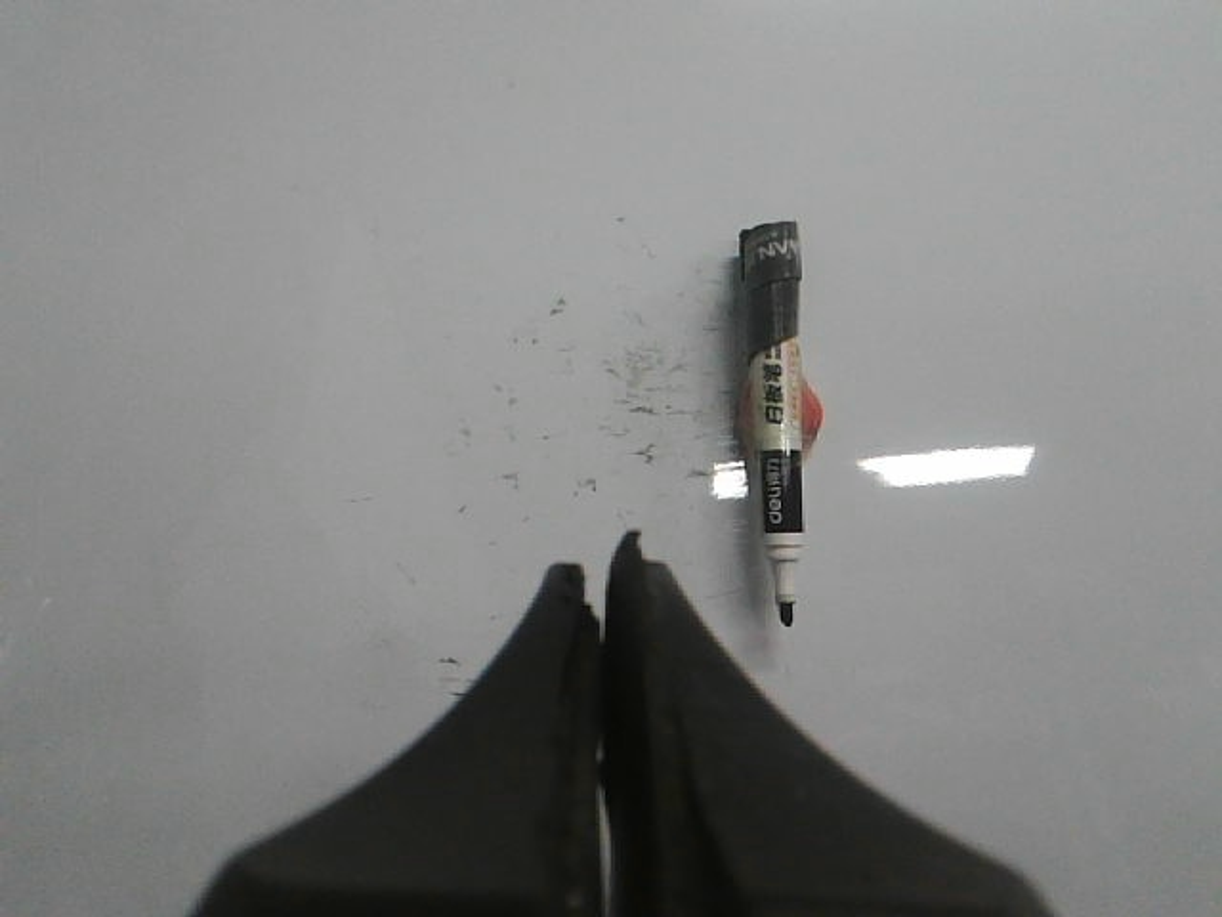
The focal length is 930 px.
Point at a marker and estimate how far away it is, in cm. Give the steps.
Position in the image: (770, 256)
Opposite edges: (777, 222), (786, 625)
Size in the image = √((786 − 777)² + (625 − 222)²) = 403 px
Actual size ≈ 13.8 cm
Distance from the camera = focal length × actual size / size in the image = 930 × 13.8 / 403 = 31.8 cm
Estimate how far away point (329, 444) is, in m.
0.347
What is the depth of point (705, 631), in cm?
9.7
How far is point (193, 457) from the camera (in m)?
0.348
